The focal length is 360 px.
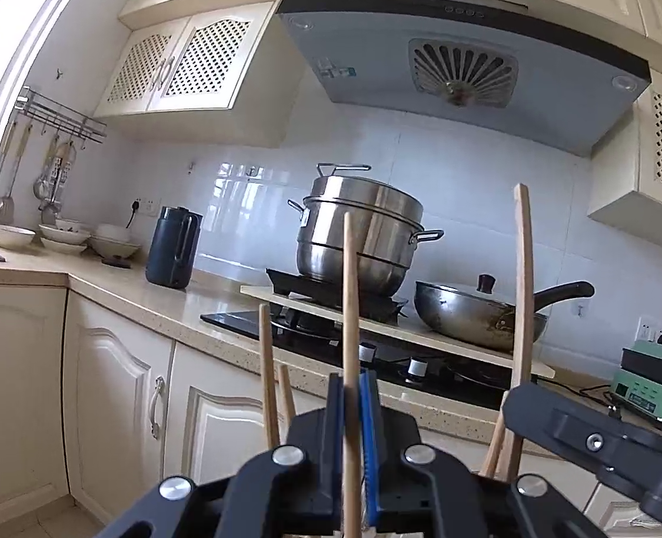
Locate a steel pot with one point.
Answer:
[363,229]

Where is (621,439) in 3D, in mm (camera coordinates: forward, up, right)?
(62, -42, 73)

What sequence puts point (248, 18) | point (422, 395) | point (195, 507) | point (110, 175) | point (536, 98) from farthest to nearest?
1. point (110, 175)
2. point (248, 18)
3. point (536, 98)
4. point (422, 395)
5. point (195, 507)

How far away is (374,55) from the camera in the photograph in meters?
0.872

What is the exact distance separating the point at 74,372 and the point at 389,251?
0.846 m

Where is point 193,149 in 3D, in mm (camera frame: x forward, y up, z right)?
(1372, 498, -568)

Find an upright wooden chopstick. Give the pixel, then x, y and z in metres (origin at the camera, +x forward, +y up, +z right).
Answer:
(351,299), at (0.153, -0.013, 0.009)

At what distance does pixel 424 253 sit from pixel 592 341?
2.048 ft

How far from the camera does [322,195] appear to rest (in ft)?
2.617

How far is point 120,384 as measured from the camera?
0.682 meters

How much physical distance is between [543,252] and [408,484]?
3.664 ft

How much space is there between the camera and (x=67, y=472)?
29.81 inches

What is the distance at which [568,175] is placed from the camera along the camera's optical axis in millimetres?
972

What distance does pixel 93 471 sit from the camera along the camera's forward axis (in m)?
0.724

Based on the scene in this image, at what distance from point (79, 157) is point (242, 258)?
83.2 cm

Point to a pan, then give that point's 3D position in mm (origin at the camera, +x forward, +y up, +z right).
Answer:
(481, 311), at (640, -78, 283)

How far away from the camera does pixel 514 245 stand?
101.0 cm

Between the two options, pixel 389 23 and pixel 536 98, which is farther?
pixel 536 98

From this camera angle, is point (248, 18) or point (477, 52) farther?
point (248, 18)

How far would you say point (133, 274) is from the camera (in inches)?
41.77
